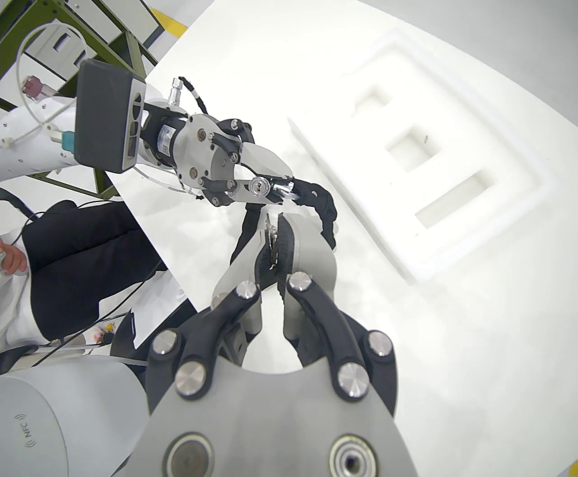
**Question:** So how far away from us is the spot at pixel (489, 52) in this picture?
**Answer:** Estimated at 32.7 inches.

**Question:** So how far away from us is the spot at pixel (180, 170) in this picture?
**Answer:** Estimated at 9.3 inches.

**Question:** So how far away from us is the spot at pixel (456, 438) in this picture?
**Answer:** Estimated at 9.6 inches.

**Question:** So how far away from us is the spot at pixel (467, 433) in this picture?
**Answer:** Estimated at 9.5 inches.

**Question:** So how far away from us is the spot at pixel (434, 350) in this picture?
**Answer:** Estimated at 10.6 inches.

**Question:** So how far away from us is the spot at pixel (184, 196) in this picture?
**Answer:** Estimated at 16.3 inches.

